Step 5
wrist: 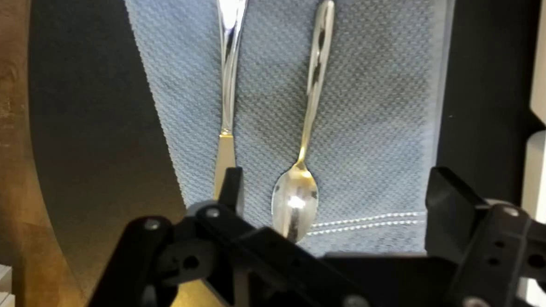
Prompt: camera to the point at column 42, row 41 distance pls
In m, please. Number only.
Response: 0.248

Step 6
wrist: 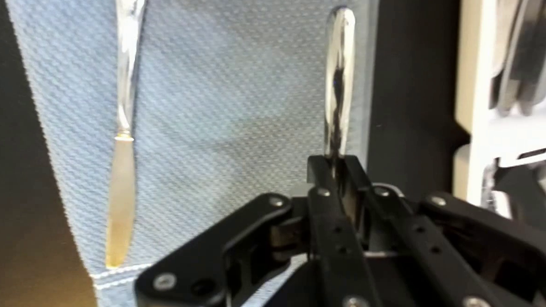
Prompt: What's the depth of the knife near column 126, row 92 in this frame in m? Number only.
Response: 0.212

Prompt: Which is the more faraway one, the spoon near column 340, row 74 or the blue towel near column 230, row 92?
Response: blue towel

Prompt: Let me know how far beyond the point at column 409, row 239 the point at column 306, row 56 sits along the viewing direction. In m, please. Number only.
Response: 0.125

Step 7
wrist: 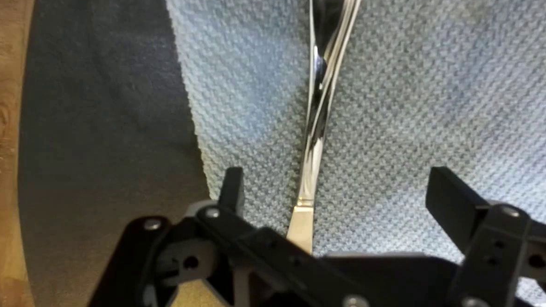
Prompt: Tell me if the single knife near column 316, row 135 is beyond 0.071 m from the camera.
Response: Yes.

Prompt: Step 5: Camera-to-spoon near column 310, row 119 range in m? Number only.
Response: 0.254

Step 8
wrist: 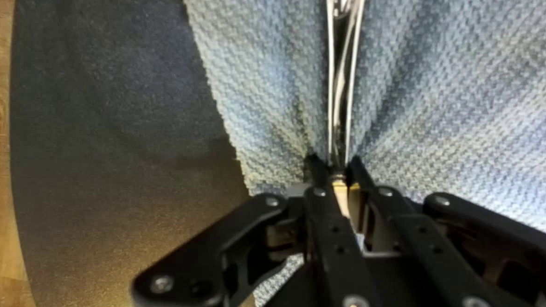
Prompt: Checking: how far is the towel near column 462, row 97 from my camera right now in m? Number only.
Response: 0.151

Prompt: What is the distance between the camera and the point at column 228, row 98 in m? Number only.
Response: 0.150

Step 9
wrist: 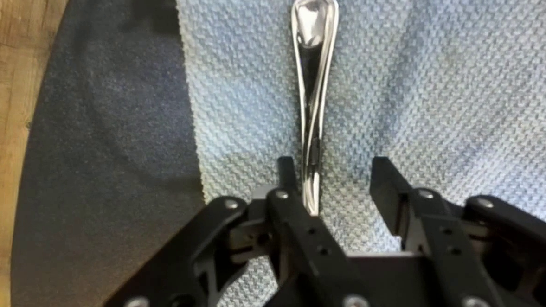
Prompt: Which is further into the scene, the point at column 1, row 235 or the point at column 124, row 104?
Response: point at column 1, row 235

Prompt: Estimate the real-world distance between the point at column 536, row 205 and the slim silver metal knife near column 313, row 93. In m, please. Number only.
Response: 0.147

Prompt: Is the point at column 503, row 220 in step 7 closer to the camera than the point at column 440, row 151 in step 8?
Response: Yes.

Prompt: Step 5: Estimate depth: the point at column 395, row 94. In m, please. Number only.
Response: 0.248

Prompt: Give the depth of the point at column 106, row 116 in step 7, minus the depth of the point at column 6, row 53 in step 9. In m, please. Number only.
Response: -0.750

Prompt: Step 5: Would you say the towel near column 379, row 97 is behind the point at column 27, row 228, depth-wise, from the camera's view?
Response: No.

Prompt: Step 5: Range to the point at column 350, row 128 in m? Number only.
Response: 0.261

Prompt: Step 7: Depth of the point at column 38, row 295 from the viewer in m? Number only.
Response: 0.230

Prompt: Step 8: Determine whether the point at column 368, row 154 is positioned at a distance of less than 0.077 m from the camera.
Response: No.

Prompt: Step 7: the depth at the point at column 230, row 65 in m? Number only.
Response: 0.155

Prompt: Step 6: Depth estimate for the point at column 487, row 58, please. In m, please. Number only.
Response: 0.199

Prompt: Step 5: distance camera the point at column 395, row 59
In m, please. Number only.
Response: 0.236

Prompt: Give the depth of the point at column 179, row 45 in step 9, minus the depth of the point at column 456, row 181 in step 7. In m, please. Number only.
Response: 0.035

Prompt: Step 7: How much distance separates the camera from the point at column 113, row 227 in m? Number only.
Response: 0.203

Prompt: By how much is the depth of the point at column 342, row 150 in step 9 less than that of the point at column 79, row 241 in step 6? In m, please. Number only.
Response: 0.064

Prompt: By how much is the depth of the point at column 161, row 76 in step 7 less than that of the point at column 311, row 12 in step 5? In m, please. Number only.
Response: 0.053

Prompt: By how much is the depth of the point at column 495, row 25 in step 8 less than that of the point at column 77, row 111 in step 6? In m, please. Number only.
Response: 0.073

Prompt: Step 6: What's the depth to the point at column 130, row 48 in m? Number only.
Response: 0.204

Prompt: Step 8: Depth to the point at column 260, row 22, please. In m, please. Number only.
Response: 0.138

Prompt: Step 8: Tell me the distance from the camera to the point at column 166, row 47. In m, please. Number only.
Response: 0.156

